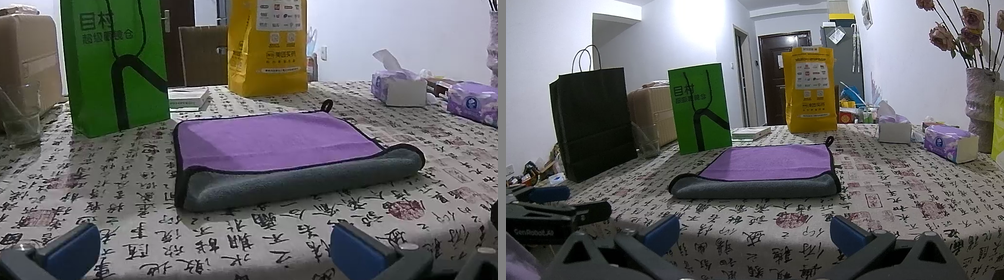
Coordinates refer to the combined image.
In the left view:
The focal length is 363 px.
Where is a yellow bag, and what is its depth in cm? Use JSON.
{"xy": [267, 32], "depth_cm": 80.6}
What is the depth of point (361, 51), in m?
1.713
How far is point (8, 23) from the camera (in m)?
0.579
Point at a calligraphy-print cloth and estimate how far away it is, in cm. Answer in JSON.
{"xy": [122, 202], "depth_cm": 37.8}
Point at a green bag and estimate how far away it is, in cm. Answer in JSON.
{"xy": [117, 57], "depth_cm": 60.9}
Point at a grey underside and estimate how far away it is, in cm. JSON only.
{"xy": [299, 184], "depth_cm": 37.0}
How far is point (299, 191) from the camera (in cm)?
36.9
